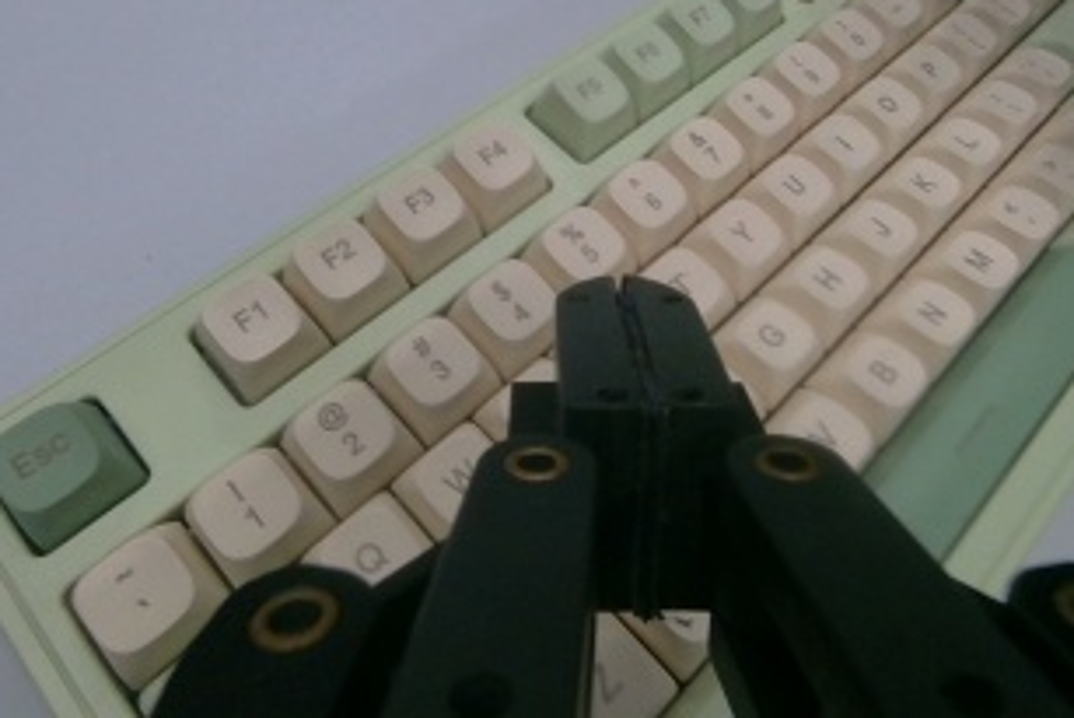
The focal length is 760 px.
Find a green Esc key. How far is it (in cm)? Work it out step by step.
Location: (61, 467)
Opposite edges: (26, 420), (95, 517)
Size in pixels = sqrt((95 - 26)^2 + (517 - 420)^2) = 119 px
True size: about 1.9 cm
Distance from the camera = focal length * true size / size in pixels = 760 * 1.9 / 119 = 12.1 cm
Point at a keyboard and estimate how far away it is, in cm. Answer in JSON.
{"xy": [865, 141], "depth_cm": 17.3}
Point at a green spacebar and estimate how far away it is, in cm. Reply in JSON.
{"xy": [956, 443], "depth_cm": 13.7}
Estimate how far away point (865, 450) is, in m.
0.135
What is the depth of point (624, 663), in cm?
11.3
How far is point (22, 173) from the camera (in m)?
0.197
